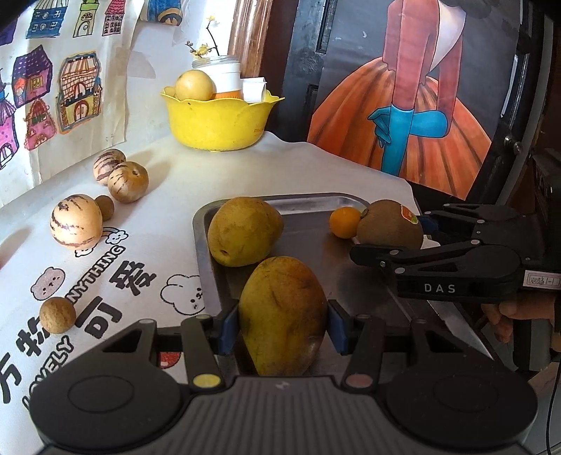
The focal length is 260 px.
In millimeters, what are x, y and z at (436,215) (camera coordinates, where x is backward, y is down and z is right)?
(-210, -26, 142)

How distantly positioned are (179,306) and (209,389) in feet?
0.420

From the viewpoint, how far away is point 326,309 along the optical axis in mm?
129

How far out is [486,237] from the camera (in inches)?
5.83

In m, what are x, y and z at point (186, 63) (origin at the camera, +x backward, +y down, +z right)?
(-0.396, -0.355, -0.189)

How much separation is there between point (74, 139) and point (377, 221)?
1.205ft

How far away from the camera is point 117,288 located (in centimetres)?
16.9

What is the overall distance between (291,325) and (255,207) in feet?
0.340

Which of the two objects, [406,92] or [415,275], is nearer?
[415,275]

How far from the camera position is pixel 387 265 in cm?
17.7

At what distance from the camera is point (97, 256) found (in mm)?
188

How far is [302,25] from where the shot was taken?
20.34 inches

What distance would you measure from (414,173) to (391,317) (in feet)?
2.251

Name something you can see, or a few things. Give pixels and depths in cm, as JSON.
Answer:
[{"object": "small orange fruit", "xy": [345, 222], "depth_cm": 24.8}, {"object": "yellow-green mango", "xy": [283, 315], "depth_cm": 11.8}, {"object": "steel tray", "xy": [308, 224], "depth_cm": 27.6}, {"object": "yellow bowl", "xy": [217, 123], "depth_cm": 34.7}, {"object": "kiwi", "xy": [389, 224], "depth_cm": 19.7}]

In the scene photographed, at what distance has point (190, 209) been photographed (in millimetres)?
267

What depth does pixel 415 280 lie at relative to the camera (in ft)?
0.469

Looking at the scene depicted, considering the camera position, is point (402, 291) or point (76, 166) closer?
point (402, 291)

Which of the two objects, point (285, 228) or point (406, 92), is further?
point (406, 92)
